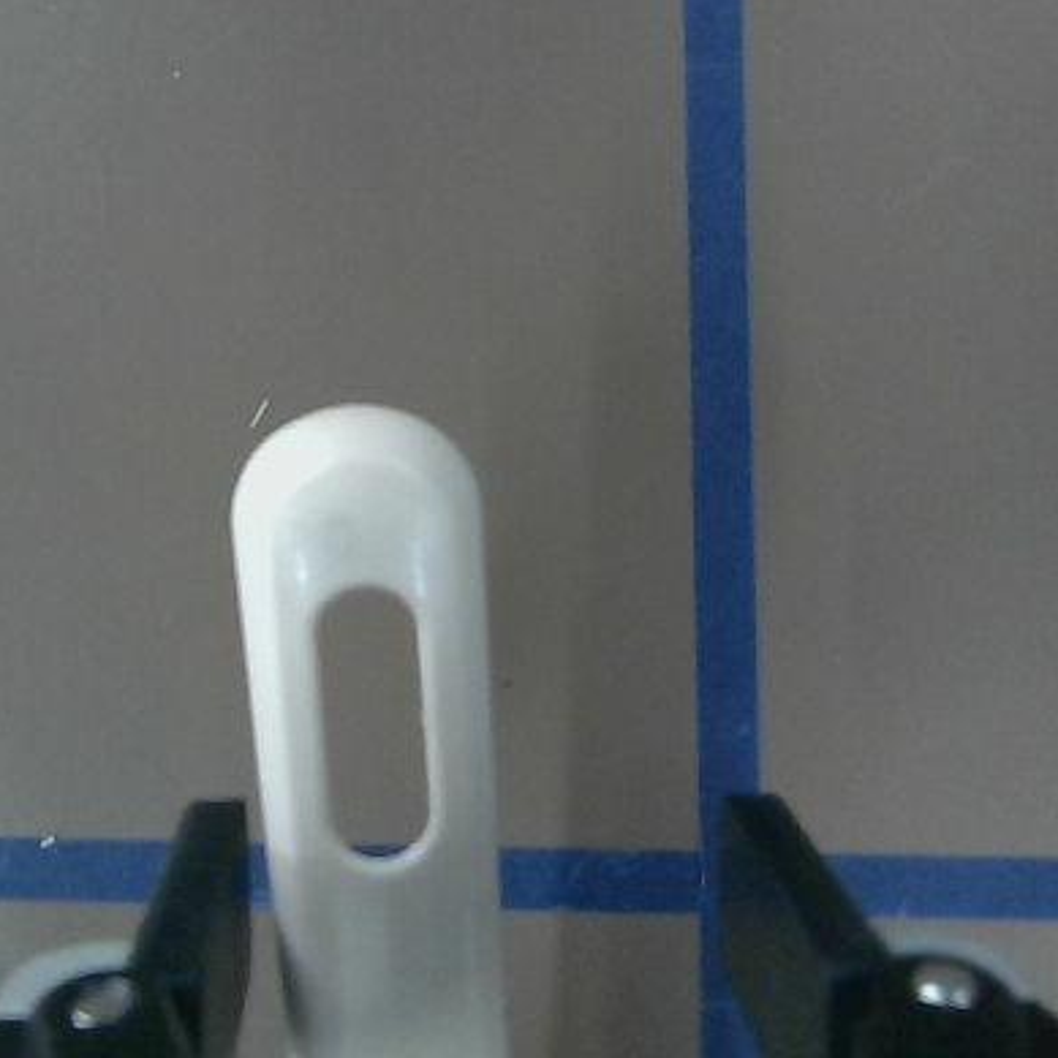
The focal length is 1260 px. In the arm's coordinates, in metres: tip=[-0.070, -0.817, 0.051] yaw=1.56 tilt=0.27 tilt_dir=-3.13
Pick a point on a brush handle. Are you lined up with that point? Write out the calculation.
Brush handle: at (363, 708)
Spot straight below the gripper: (472, 827)
Error right in the image: about -0.017 m
Error up in the image: about 0.017 m
Image right, in the arm's axes = (cos(yaw), sin(yaw)) = (cos(1.56), sin(1.56)) = (0.011, 1.000)
Image up, in the arm's axes = (-sin(yaw), cos(yaw)) = (-1.000, 0.011)
Move = error right * image right + error up * image up = -0.017 * (0.011, 1.000) + 0.017 * (-1.000, 0.011) = (-0.017, -0.017) m
New position = tip + move = (-0.070, -0.817) + (-0.017, -0.017) = (-0.087, -0.834) m
Distance to move = sqrt((-0.017)^2 + (-0.017)^2) = 0.024 m
Lined up (within 0.02 m)? 0.024 >= 0.02, so no
